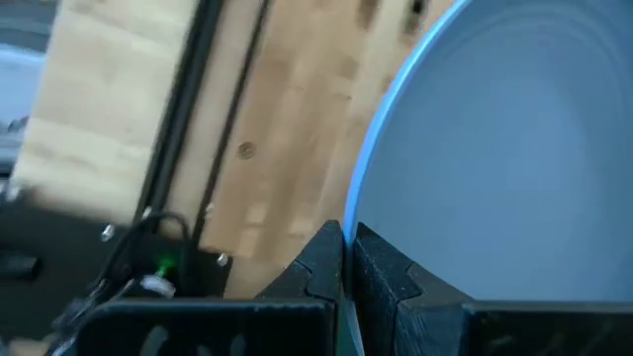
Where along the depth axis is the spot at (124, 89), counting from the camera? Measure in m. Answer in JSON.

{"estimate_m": 0.310}

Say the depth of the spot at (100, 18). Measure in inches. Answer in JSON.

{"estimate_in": 11.8}

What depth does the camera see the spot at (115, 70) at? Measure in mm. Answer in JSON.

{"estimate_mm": 308}

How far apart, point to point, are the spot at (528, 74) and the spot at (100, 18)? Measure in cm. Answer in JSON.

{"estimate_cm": 35.7}

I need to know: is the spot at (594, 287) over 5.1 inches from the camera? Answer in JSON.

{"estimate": true}

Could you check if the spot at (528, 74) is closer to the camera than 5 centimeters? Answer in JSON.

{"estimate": false}

